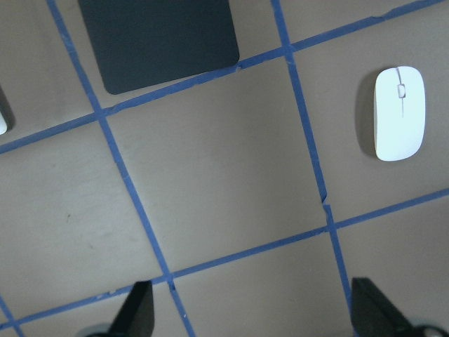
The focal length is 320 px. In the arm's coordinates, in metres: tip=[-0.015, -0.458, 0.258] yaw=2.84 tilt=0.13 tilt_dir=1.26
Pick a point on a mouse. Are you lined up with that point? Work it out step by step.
Mouse: at (400, 95)
Where the gripper would land: (236, 167)
Offset right in the image ~ 0.190 m
Offset up in the image ~ 0.089 m
Image right, in the arm's axes = (cos(yaw), sin(yaw)) = (cos(2.84), sin(2.84)) = (-0.955, 0.297)
Image up, in the arm's axes = (-sin(yaw), cos(yaw)) = (-0.297, -0.955)
Move = offset right * image right + offset up * image up = 0.190 * (-0.955, 0.297) + 0.089 * (-0.297, -0.955) = (-0.208, -0.029) m
Target = tip + move = (-0.015, -0.458) + (-0.208, -0.029) = (-0.223, -0.487) m
Distance to move = sqrt((-0.208)**2 + (-0.029)**2) = 0.210 m
Lined up (within 0.02 m)? 0.210 >= 0.02, so no
